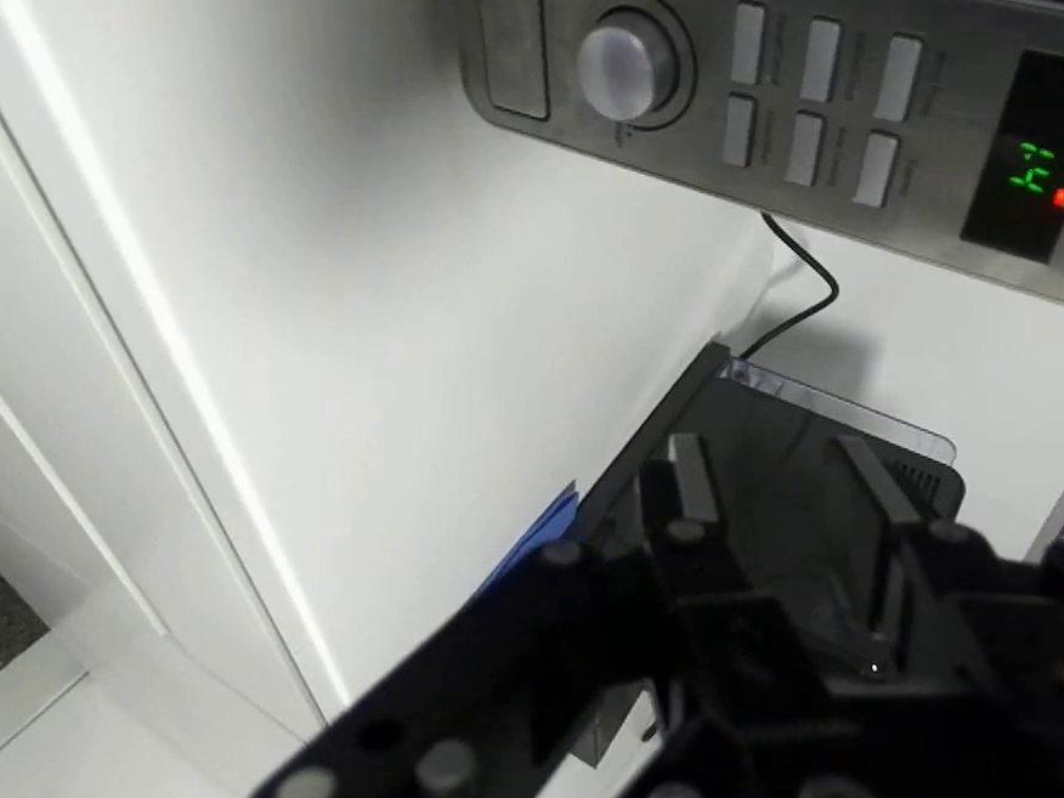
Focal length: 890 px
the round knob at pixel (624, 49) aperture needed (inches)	1.2
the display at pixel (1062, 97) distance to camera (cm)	21.1
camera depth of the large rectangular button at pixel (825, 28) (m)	0.230
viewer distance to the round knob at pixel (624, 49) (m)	0.256
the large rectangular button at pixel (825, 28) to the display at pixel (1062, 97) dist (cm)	6.0
